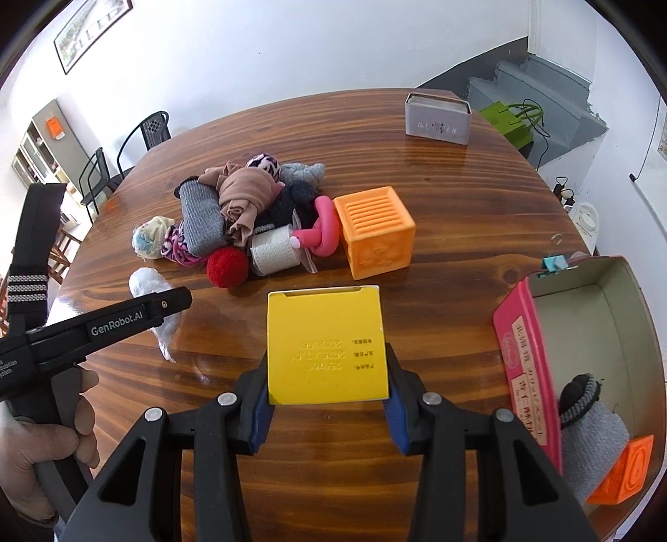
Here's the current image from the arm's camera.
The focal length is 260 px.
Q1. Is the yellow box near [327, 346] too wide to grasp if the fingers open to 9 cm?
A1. no

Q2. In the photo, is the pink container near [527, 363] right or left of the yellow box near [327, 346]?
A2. right

